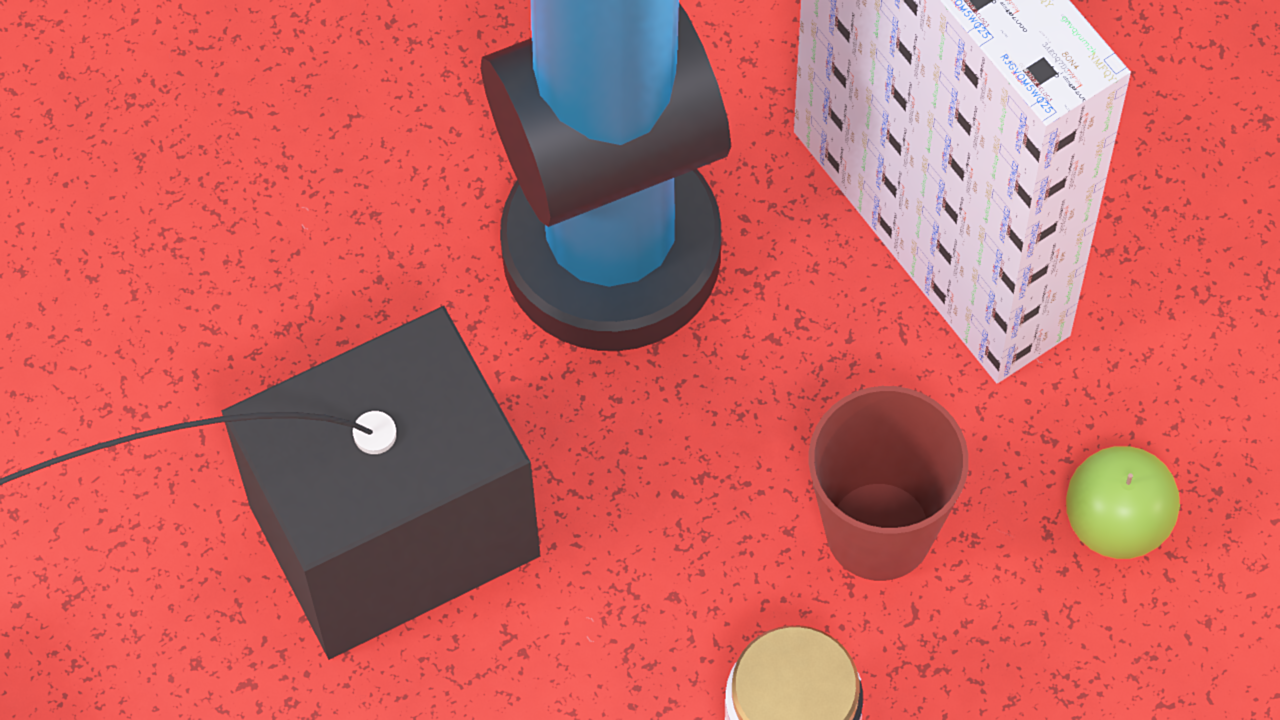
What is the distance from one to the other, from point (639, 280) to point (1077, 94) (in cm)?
35.0

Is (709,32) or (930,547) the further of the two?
(709,32)

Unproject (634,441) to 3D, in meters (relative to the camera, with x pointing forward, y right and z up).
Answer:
(2.018, -0.003, -0.045)

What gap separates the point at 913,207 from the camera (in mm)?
1986

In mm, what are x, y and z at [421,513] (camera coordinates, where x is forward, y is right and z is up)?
(1854, -112, -79)

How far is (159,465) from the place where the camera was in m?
2.016

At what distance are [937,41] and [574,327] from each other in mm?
308

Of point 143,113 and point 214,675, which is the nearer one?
point 214,675

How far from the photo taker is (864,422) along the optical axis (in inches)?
76.43

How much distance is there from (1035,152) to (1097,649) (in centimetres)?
32.2

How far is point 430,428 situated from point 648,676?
19.8 cm

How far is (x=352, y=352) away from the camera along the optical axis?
189.0 cm

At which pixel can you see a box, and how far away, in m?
(969,151), 1.861 m

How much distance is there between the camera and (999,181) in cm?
184.7

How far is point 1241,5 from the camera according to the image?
2.127 metres

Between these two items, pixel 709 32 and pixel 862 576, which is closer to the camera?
pixel 862 576

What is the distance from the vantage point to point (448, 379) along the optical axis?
188.3 cm

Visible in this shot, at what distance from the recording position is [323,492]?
1.858 metres
